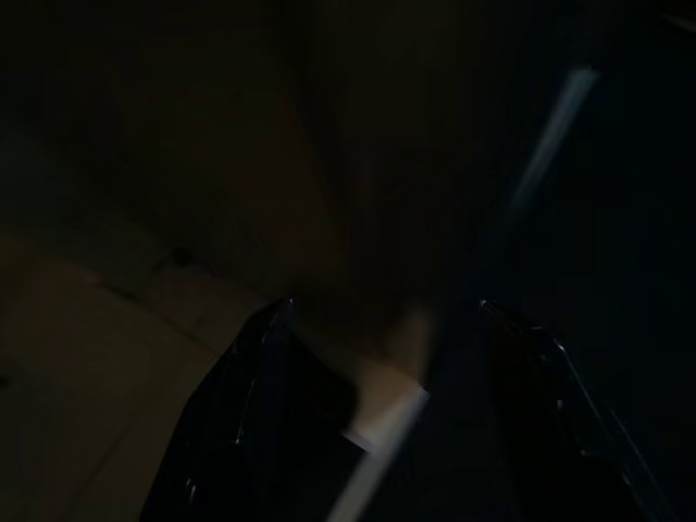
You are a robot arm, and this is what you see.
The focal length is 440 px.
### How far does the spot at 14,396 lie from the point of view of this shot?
About 81.7cm from the camera.

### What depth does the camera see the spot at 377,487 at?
It's 63.1cm away.

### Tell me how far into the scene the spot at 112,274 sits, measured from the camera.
It's about 79.2cm away.

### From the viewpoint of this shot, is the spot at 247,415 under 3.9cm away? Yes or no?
no

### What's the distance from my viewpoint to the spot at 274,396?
It's roughly 9.1cm from the lens.

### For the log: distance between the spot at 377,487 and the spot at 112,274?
I get 57.9cm.

